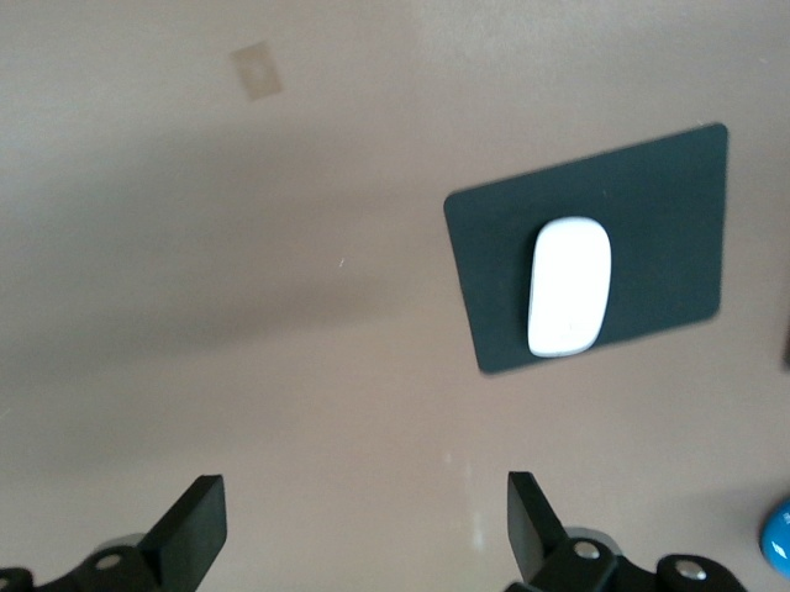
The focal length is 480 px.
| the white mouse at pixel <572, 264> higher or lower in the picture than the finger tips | higher |
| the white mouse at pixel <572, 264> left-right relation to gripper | right |
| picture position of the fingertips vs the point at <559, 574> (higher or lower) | higher |
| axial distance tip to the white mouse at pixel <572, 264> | 18.9 centimetres |
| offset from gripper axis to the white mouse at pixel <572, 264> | 13.5 centimetres right / 7.3 centimetres up |
